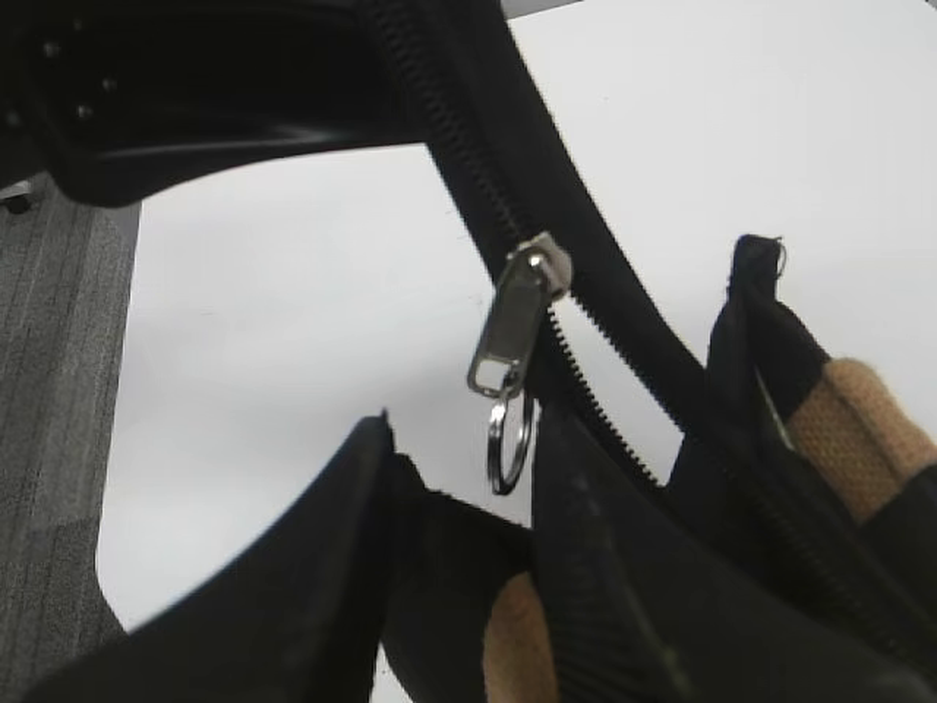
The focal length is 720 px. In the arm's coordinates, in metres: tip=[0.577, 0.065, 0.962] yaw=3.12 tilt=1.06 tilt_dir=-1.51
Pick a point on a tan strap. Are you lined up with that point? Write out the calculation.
Tan strap: at (864, 425)
Spot straight below the gripper: (532, 687)
Error right in the picture ≈ 0.074 m
Error up in the picture ≈ 0.014 m
Picture right, in the arm's axes = (cos(yaw), sin(yaw)) = (cos(3.12), sin(3.12)) = (-1.000, 0.022)
Picture up, in the arm's axes = (-sin(yaw), cos(yaw)) = (-0.022, -1.000)
Move = error right × picture right + error up × picture up = 0.074 × (-1.000, 0.022) + 0.014 × (-0.022, -1.000) = (-0.074, -0.012) m
Target = tip + move = (0.577, 0.065) + (-0.074, -0.012) = (0.503, 0.053) m
Distance to move = √((-0.074)² + (-0.012)²) = 0.075 m
Lined up (within 0.02 m)? 0.075 ≥ 0.02, so no
